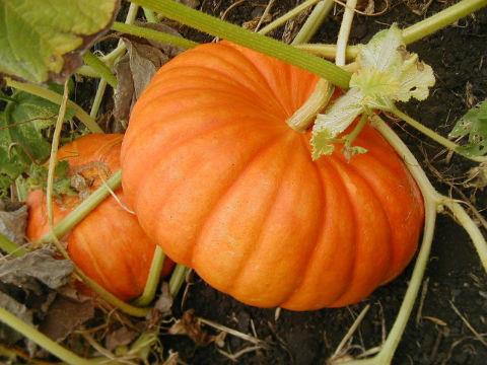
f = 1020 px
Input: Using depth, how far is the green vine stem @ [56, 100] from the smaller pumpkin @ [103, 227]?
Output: Around 16.7 centimeters
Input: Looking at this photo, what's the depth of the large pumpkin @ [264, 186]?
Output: Around 103.0 centimeters
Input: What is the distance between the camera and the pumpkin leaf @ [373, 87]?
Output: Around 97.5 centimeters
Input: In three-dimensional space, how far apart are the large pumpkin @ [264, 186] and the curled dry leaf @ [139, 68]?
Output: Around 29.0 centimeters
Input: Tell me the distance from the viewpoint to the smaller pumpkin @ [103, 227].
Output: Around 117.1 centimeters
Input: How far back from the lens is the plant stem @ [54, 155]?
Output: Around 115.3 centimeters
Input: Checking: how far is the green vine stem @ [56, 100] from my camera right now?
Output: Around 121.3 centimeters
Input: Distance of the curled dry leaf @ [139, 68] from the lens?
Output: Around 123.5 centimeters
